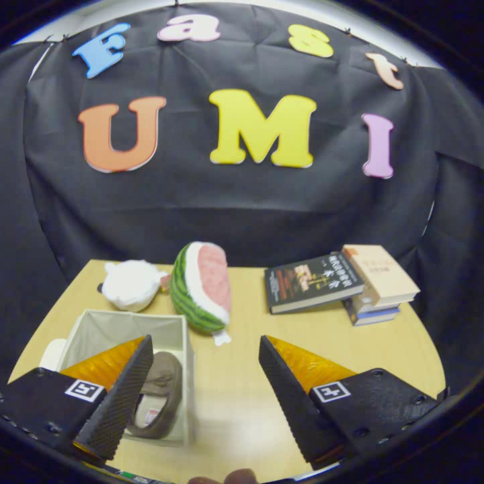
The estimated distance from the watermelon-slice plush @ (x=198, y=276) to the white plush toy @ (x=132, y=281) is 172 mm.
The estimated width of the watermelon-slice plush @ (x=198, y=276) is 136 mm.
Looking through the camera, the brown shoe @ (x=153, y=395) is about 298 mm away.
